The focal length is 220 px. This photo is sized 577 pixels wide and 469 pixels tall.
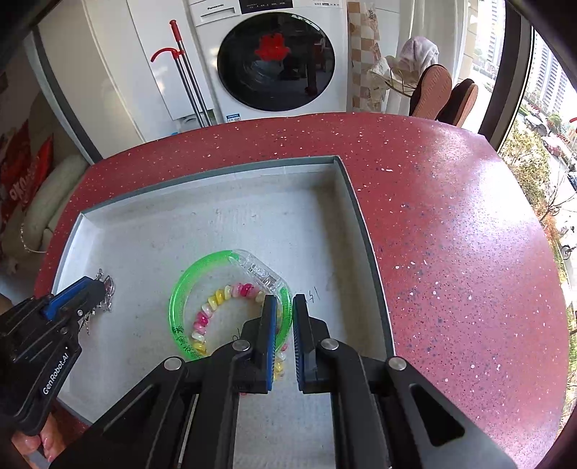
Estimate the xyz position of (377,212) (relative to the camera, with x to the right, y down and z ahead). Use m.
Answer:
(0.080, -0.028, 0.174)

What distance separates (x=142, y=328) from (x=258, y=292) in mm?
100

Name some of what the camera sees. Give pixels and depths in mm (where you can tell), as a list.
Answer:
- hair tie (209, 310)
- red table (451, 235): 154 mm
- green bangle (184, 285)
- tray (357, 217): 133 mm

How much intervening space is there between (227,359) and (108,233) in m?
0.231

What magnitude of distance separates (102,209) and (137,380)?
0.590ft

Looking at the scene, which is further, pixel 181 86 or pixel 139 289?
pixel 181 86

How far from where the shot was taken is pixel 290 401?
0.358ft

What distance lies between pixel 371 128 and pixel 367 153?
0.059 metres

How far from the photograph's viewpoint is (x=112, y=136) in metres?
0.620

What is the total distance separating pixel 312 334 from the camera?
82mm

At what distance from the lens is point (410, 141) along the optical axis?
0.220m

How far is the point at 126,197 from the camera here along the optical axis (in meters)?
0.178

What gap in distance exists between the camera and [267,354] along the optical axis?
7.1cm

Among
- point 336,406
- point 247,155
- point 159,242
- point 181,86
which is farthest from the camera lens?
point 181,86

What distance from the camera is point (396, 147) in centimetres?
21.5

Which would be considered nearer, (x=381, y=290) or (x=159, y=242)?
(x=381, y=290)

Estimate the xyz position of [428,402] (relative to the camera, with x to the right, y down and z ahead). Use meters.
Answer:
(0.044, 0.046, 0.043)

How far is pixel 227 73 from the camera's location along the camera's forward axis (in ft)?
2.365
